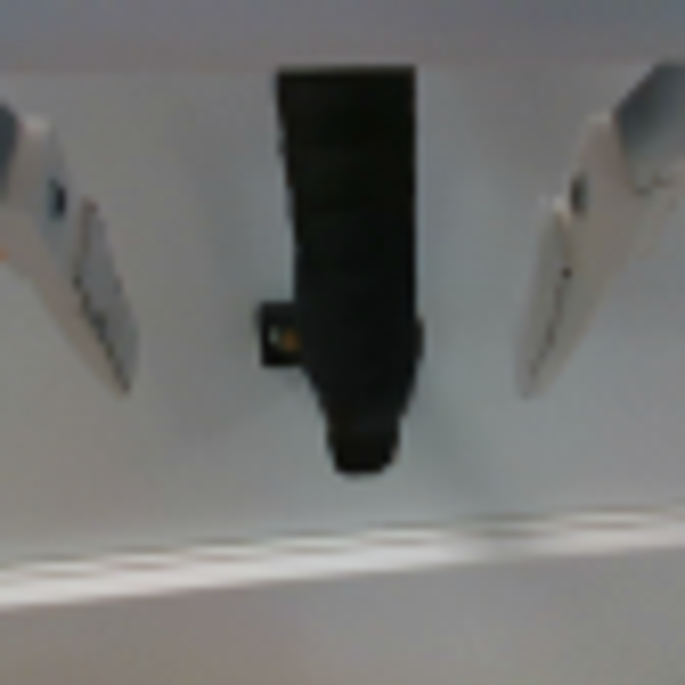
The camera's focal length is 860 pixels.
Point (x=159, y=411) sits 30.6 centimetres from the camera.
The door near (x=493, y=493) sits 34.5 centimetres from the camera.
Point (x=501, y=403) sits 31.9 centimetres from the camera.
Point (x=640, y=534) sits 36.0 centimetres from the camera.
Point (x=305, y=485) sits 33.3 centimetres from the camera.
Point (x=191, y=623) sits 34.8 centimetres from the camera.
